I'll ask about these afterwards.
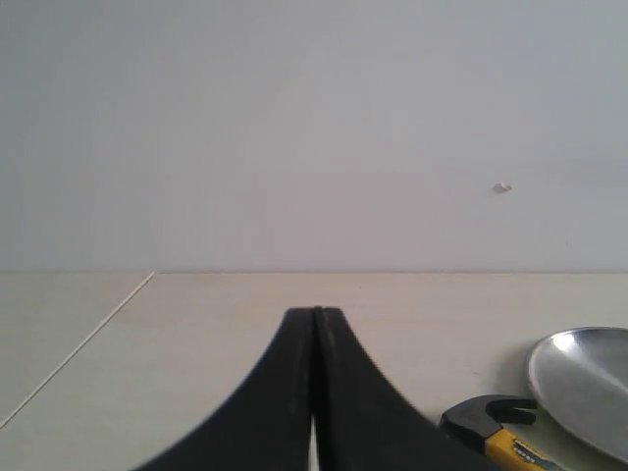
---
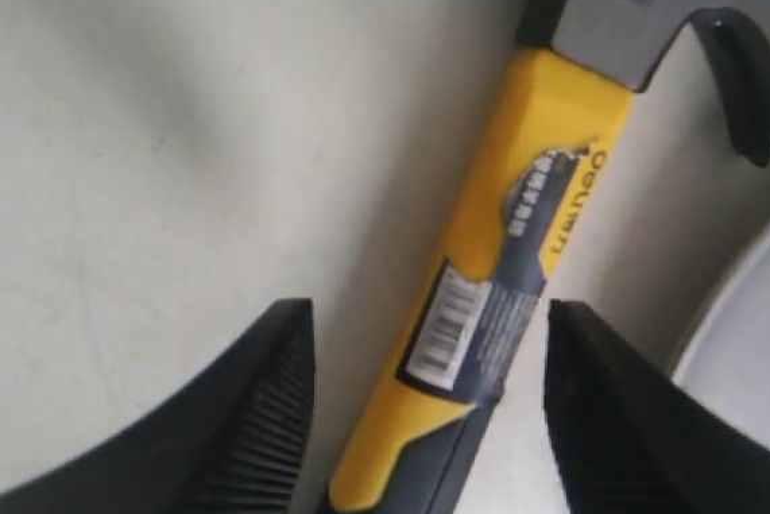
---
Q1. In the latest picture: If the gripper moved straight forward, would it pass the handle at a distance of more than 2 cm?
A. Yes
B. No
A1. A

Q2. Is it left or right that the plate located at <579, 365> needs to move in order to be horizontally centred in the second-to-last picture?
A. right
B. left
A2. B

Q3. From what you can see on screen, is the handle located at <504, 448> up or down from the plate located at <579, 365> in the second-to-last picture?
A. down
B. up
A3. A

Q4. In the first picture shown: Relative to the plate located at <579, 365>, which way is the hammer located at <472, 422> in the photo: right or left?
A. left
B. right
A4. A

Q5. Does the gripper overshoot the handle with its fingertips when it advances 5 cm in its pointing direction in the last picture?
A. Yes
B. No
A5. A

